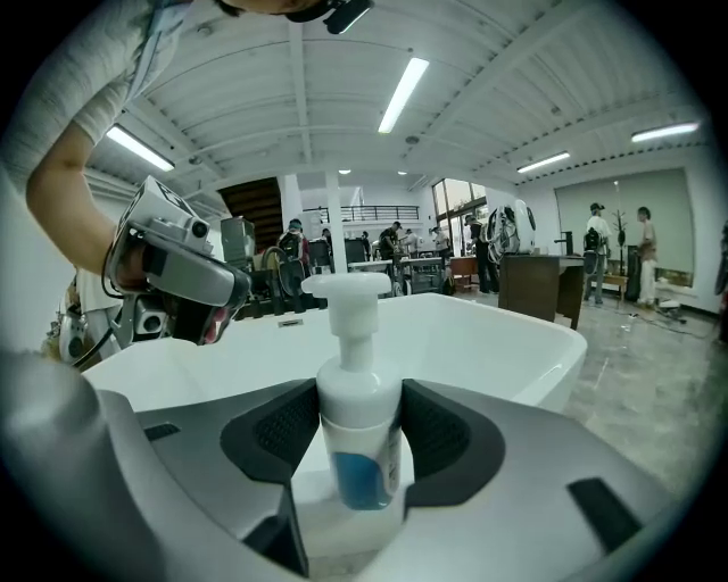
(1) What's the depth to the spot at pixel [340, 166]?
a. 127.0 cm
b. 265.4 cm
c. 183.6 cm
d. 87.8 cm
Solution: b. 265.4 cm
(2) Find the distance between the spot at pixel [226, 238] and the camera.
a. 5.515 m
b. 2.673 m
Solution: b. 2.673 m
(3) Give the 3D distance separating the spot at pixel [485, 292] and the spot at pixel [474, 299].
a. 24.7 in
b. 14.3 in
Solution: a. 24.7 in
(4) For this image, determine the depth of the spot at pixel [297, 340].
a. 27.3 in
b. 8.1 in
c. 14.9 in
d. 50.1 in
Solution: a. 27.3 in
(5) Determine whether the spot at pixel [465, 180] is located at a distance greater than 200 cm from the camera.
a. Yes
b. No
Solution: a. Yes
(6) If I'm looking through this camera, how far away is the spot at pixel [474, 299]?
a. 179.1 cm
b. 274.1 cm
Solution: b. 274.1 cm
